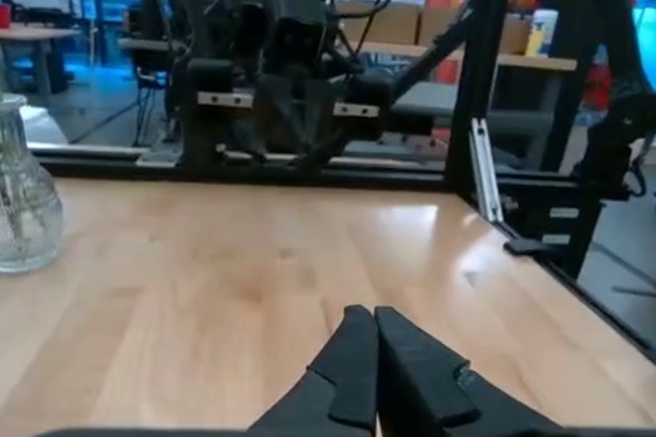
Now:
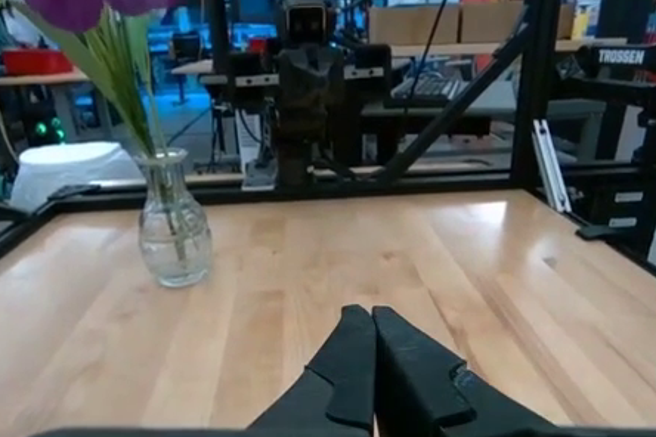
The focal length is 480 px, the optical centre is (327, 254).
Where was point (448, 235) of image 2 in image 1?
[362, 237]
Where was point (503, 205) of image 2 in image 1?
[431, 210]
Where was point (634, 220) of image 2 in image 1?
[568, 238]
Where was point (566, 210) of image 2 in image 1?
[498, 220]
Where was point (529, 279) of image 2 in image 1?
[443, 294]
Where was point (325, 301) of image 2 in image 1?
[190, 305]
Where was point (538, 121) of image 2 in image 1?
[477, 120]
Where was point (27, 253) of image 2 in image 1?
out of view
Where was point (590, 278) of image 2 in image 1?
[511, 298]
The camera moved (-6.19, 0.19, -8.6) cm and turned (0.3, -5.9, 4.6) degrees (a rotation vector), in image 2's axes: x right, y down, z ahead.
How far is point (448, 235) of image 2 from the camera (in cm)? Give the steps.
In image 1: (362, 237)
Lens distortion: small
With the camera's turn undone = (362, 237) rotated by (-0.3, 5.9, -4.6) degrees = (411, 235)
Shift in x = 411 - 448 = -37 px
Pixels from centre = 411 - 327 = 84 px
Depth = (focal length * move right - pixels from centre * move ahead) / shift = (480 * (-6.19) - 84 * (-8.6)) / (-37) = (-2971.2 - (-722.4)) / (-37) = -2248.8 / (-37) = 60.8 cm
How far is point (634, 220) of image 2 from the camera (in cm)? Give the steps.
In image 1: (568, 238)
Lens distortion: small
With the camera's turn undone = (568, 238) rotated by (-0.3, 5.9, -4.6) degrees = (631, 217)
Shift in x = 631 - 634 = -3 px, too small to triangulate
Depth by eye: about 79.3 cm
